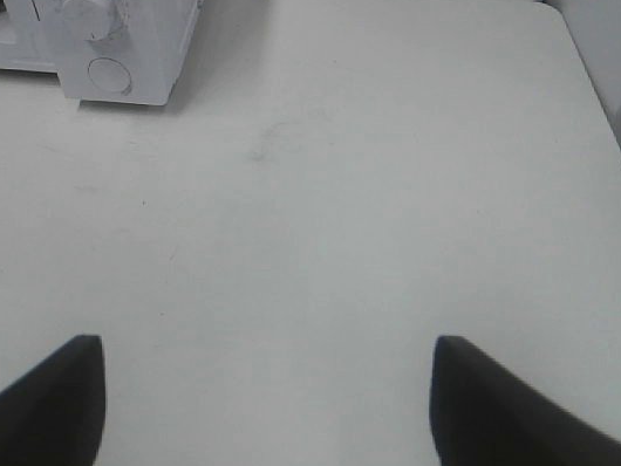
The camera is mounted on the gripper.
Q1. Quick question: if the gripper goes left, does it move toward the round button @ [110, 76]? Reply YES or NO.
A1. YES

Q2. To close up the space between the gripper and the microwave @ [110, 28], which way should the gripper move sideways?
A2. left

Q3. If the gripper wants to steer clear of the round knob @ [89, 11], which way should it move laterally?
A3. right

